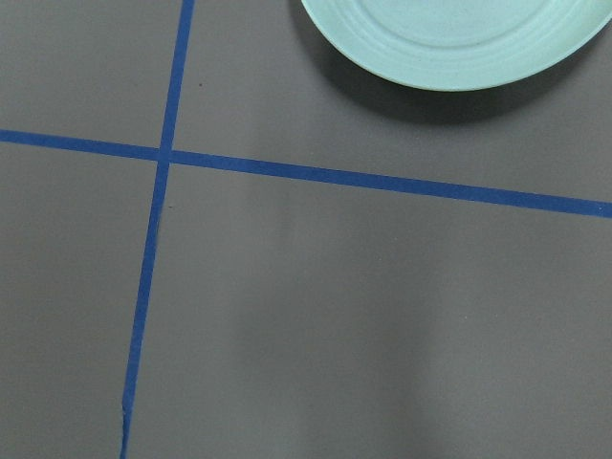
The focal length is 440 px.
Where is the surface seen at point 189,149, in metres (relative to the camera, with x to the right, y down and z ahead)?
(-0.090, -0.061, 0.342)

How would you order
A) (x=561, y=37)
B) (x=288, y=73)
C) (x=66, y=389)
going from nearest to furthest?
1. (x=561, y=37)
2. (x=288, y=73)
3. (x=66, y=389)

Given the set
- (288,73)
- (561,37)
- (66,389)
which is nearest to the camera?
(561,37)

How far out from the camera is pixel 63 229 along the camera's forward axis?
0.36 meters

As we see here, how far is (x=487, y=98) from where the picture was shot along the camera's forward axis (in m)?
0.31

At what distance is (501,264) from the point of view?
0.30 metres

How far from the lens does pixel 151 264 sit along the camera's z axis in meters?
0.35

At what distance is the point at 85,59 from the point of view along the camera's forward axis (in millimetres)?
357

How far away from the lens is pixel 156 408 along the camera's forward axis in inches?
13.58

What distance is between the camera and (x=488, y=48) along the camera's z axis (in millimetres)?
297

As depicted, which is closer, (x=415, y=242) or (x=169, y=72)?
(x=415, y=242)

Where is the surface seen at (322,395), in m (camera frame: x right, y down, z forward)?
(0.012, 0.123, 0.325)

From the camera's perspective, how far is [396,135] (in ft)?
1.04

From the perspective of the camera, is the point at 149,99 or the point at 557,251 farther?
the point at 149,99

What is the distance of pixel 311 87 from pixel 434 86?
0.09m

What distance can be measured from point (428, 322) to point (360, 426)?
0.09m

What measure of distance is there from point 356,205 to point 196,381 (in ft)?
0.60

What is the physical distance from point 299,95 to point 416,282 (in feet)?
0.53

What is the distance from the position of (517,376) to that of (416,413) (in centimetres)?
7.4

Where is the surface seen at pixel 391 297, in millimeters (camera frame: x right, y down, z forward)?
(61, 50, 317)

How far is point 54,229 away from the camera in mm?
360

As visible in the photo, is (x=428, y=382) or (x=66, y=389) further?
(x=66, y=389)

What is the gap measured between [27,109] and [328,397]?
33.6cm
